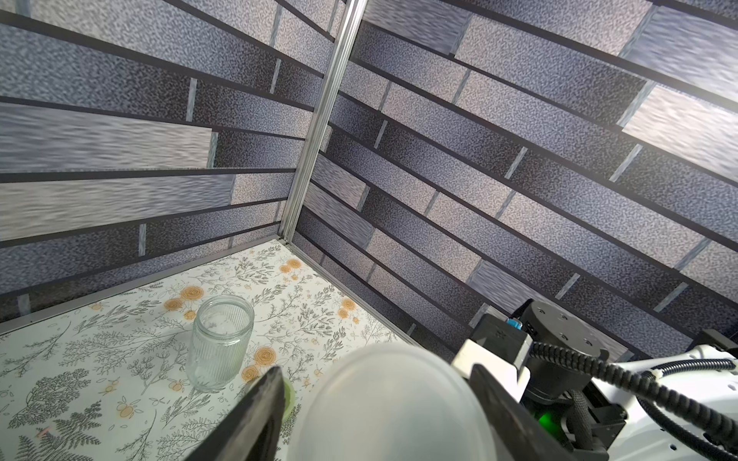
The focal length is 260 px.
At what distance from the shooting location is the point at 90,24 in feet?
1.06

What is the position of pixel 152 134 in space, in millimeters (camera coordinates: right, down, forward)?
(-377, -151, 441)

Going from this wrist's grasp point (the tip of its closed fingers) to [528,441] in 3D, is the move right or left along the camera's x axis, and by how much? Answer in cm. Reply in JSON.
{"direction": "right", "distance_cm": 3.7}

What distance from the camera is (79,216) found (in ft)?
1.34

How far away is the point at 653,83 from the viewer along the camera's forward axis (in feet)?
1.51

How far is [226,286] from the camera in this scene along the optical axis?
59.2 cm

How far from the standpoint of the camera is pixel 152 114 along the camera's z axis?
0.43 meters

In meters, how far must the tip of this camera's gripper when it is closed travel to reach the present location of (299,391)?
0.46

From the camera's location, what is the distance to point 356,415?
0.08 m

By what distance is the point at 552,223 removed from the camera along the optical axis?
57.1 cm

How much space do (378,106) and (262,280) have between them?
0.52 meters

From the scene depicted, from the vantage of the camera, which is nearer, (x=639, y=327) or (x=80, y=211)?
(x=80, y=211)

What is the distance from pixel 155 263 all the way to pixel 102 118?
296mm

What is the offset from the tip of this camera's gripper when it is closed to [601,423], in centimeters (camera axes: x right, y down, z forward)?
(20.2, 11.0, 13.3)

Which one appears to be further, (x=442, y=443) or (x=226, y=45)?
(x=226, y=45)

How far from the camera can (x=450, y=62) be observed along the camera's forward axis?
0.59 meters

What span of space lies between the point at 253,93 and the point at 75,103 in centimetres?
28.1

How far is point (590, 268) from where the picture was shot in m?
0.56

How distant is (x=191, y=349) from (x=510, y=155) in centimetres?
68.1

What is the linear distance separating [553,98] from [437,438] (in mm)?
643

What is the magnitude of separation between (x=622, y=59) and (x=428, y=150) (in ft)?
1.24

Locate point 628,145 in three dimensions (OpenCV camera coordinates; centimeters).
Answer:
(48.5, -15.0, 49.1)

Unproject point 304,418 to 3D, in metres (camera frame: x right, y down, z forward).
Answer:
(-0.020, 0.052, 0.076)

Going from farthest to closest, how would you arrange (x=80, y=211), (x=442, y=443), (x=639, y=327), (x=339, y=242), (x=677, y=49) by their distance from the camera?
(x=339, y=242) > (x=639, y=327) > (x=677, y=49) > (x=80, y=211) > (x=442, y=443)

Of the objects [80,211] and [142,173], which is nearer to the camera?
[80,211]

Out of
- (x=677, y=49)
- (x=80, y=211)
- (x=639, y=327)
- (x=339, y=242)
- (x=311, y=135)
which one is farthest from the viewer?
(x=339, y=242)

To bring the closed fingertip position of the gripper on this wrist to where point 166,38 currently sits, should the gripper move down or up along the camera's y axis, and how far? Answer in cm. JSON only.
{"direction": "up", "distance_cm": 32.3}
